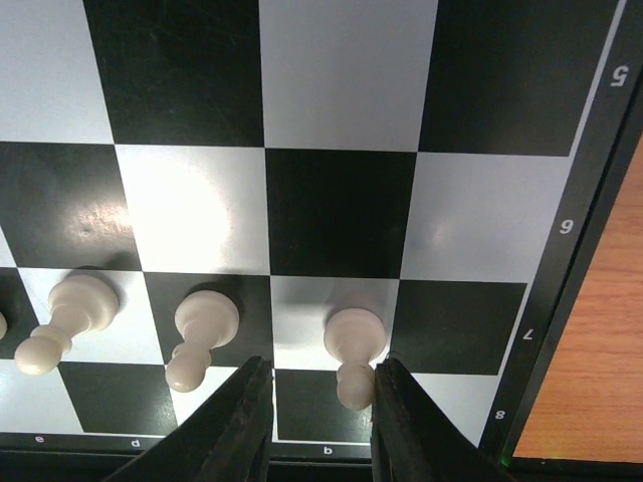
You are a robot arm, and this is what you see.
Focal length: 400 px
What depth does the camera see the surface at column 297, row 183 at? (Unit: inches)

Approximately 3.3 in.

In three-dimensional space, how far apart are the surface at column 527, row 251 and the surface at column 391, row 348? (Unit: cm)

That's roughly 4.3 cm.

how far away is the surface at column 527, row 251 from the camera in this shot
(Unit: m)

Looks like 0.092 m.

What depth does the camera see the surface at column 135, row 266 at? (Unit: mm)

96 mm.

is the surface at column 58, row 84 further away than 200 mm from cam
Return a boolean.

False

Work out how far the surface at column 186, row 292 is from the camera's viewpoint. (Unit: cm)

I'd say 10.0 cm.

